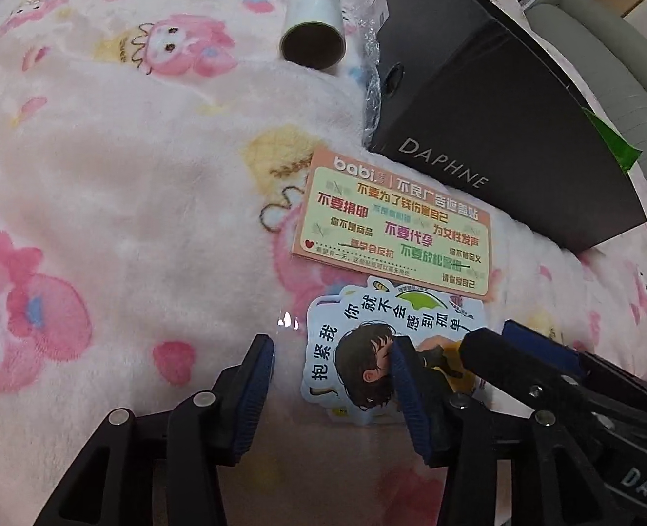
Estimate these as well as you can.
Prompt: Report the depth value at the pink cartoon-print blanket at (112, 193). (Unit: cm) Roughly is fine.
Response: 9

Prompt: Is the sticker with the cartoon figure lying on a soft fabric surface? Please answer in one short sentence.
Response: Yes, the sticker is lying on a soft fabric surface.

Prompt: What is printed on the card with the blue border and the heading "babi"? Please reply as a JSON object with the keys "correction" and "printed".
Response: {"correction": "The border of the card is orange, not blue.", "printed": "Lines of Chinese text in several colours"}

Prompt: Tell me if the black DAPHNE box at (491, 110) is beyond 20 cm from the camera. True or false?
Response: False

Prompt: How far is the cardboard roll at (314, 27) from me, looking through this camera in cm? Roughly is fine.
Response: 14

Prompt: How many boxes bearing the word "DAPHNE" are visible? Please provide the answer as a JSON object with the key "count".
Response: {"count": 1}

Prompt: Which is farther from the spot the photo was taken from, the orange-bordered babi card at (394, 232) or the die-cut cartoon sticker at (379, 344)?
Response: orange-bordered babi card

